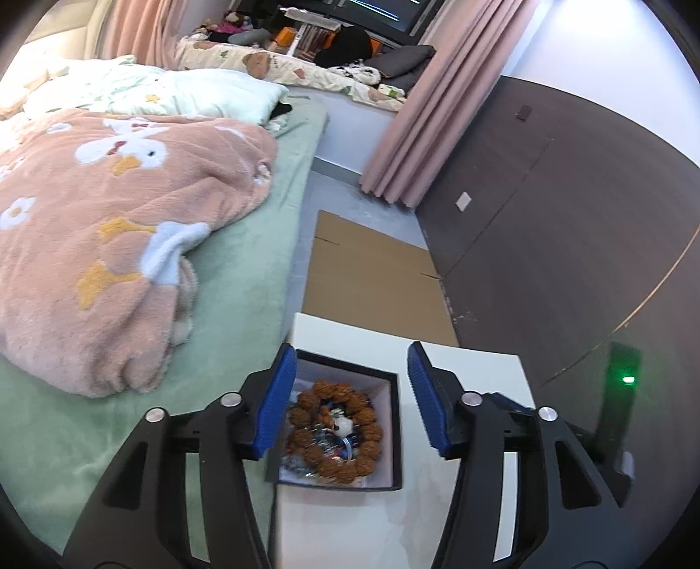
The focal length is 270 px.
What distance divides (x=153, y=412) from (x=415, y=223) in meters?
1.82

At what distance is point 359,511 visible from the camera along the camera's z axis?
7.46 inches

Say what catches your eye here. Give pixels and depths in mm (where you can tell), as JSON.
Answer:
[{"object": "pink blanket", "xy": [101, 236]}, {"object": "green light", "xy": [628, 380]}, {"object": "brown knobbly bead bracelet", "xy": [334, 433]}, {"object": "green sheet", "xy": [245, 280], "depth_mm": 329}, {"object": "white table", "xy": [463, 363], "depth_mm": 389}, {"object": "black open box", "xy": [391, 437], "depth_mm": 215}]

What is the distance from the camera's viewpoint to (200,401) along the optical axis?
0.678 ft

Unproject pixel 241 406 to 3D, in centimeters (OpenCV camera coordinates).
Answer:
(-3.4, 3.9, 7.2)

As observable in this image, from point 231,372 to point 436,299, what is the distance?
116.1 cm

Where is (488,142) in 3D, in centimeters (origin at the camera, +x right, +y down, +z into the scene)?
(76.7, -76.6, 121.3)

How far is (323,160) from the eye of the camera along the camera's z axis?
5.344 ft

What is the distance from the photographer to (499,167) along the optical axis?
1109mm

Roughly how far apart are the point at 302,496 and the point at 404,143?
1610 mm

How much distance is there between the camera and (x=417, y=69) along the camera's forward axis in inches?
53.60

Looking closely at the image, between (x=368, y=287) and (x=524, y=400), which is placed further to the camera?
(x=368, y=287)

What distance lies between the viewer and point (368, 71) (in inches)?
53.98

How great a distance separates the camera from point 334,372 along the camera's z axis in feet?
0.80

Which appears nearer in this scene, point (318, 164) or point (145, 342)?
point (145, 342)

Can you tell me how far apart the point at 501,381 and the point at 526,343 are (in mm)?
523

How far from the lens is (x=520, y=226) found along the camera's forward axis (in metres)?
0.94

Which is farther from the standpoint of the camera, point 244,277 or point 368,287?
point 368,287
